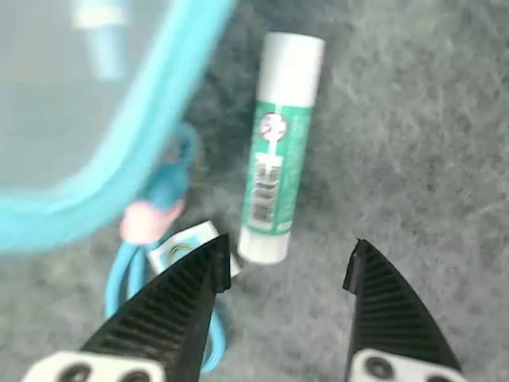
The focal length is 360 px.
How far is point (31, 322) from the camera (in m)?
0.165
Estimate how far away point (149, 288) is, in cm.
9.8
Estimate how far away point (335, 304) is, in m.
0.167
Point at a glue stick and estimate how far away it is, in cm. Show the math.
Position in the image: (280, 187)
Endpoints: (257, 263), (295, 34)
Size in the image = √((295 − 257)² + (263 − 34)²) = 232 px
Real size ≈ 8.4 cm
Depth = focal length × real size / size in the image = 360 × 8.4 / 232 = 13.0 cm
